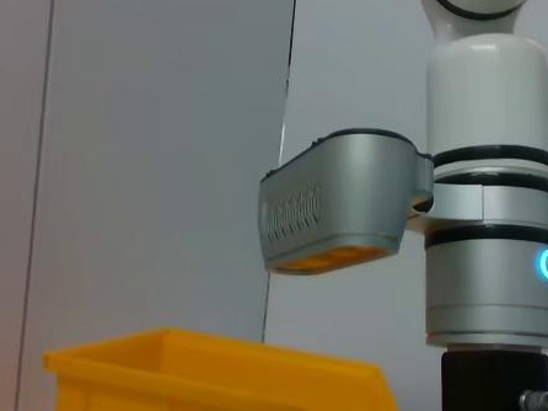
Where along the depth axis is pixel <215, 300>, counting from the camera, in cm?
83.4 cm.

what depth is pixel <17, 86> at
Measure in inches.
22.1 in.

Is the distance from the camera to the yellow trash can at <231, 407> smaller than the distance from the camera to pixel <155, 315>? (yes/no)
Yes.

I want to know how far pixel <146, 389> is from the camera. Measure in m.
0.454 m.

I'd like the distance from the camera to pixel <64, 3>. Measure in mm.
599 mm.

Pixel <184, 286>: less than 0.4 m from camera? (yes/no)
No.

